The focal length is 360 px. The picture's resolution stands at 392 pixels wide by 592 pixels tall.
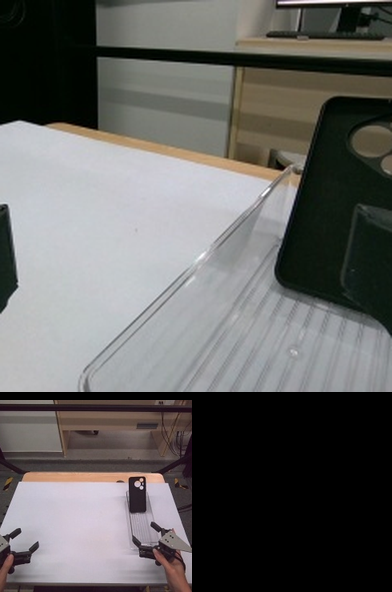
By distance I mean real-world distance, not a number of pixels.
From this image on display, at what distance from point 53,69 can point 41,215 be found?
1.338 m

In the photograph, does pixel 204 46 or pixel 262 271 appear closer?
pixel 262 271

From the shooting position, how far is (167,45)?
154.8 centimetres

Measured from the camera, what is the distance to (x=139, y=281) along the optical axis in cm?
26.6

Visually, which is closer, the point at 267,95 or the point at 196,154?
the point at 196,154

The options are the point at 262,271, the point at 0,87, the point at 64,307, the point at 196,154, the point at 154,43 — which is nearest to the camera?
the point at 64,307

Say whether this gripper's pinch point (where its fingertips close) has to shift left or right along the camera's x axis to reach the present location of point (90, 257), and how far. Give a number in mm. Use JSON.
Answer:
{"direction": "left", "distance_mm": 81}

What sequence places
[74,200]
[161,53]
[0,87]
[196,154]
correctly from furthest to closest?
[0,87]
[161,53]
[196,154]
[74,200]

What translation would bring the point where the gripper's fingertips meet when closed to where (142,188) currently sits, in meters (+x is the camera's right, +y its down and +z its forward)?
(-0.057, -0.015, 0.307)

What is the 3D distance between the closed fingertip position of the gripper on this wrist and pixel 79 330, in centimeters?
14.8

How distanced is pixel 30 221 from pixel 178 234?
0.485ft

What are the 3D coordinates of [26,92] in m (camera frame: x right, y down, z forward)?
(-0.754, -0.465, 1.495)

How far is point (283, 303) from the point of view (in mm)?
258

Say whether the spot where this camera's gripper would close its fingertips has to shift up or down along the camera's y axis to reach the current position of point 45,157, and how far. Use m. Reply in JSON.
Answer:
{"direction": "up", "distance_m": 0.063}

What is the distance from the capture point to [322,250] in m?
0.273

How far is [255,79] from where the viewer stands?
58.06 inches

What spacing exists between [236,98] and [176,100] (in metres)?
0.281

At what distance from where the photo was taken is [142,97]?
172.8 centimetres

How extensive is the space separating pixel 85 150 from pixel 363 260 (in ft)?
1.611

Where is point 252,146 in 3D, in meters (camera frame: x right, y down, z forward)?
(0.261, -0.238, 1.747)

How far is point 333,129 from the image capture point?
30.6 centimetres

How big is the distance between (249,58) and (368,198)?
95.4 centimetres

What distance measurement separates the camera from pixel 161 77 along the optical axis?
1645 millimetres

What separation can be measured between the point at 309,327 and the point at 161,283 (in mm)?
104

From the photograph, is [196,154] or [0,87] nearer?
[196,154]

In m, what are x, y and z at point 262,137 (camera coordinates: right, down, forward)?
(0.275, -0.248, 1.568)

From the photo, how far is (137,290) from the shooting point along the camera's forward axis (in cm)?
25.8
